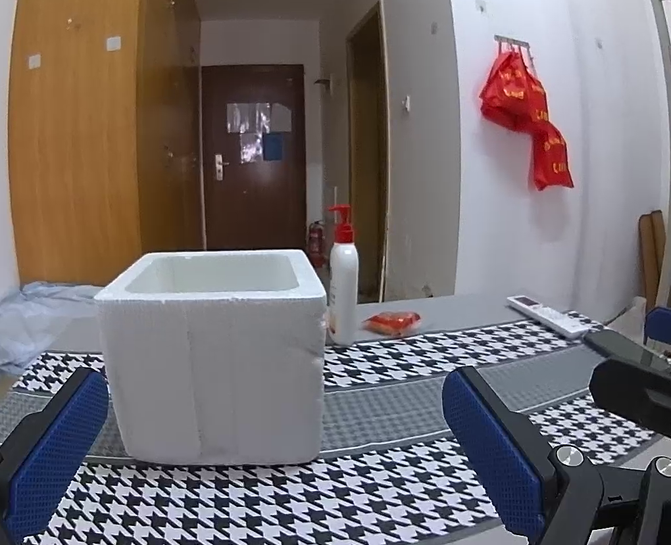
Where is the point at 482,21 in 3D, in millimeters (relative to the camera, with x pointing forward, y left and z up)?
(1412, -673, 1046)

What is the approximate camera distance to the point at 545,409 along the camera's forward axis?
1.336 feet

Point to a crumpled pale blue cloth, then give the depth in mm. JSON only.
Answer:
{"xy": [21, 327], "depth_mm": 1055}

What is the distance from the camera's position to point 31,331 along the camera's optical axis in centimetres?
104.1

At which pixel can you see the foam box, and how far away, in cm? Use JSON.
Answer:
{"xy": [214, 358], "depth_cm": 29.3}

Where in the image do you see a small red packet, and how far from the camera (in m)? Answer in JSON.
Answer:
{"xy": [393, 321], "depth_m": 0.624}

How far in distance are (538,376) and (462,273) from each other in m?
1.215

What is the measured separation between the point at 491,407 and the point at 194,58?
376.5 centimetres

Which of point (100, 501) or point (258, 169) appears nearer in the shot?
point (100, 501)

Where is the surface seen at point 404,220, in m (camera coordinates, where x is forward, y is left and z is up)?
(2.161, -0.379, 0.276)

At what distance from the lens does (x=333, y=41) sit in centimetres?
320.3

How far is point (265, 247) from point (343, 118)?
1610 millimetres

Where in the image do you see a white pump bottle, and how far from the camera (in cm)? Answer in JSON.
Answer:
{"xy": [343, 284], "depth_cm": 56.3}

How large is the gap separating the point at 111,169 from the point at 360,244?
2.079 m

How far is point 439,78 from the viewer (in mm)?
1606

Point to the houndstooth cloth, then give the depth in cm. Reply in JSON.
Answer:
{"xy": [271, 503], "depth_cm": 28.7}

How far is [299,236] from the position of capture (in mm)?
4159

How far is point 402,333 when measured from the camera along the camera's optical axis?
2.058 feet

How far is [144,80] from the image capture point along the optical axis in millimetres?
1390

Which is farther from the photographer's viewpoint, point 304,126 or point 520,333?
point 304,126

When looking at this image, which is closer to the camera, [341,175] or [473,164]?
[473,164]

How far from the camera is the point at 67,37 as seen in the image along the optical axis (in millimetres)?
1145

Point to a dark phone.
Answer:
(629,350)
